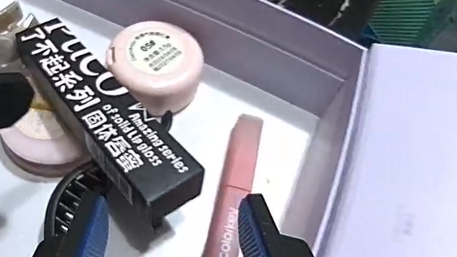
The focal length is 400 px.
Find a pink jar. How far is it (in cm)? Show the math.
Location: (159, 60)
Edges: (125, 27), (194, 98)
Size in the image = √((194 - 125)² + (98 - 27)²) = 99 px
Actual size ≈ 5.1 cm
Distance = focal length × actual size / size in the image = 400 × 5.1 / 99 = 20.6 cm
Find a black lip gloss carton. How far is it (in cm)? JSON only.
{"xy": [110, 122], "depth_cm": 15.3}
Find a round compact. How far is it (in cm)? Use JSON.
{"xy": [34, 142], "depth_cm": 17.4}
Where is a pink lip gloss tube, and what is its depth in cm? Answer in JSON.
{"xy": [214, 253], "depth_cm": 15.5}
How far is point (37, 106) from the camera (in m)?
0.184
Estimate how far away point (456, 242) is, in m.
0.095
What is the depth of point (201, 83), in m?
0.219
